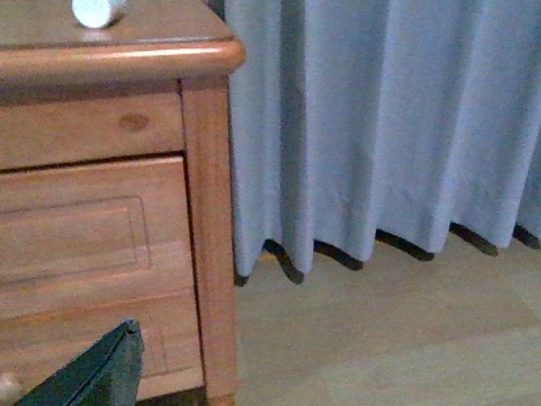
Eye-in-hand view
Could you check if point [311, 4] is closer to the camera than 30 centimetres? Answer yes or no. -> no
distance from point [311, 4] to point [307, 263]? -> ~43.1 centimetres
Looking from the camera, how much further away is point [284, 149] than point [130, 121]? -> ~44.7 centimetres
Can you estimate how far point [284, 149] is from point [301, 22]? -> ~21.6 centimetres
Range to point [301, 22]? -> ~75.1 centimetres
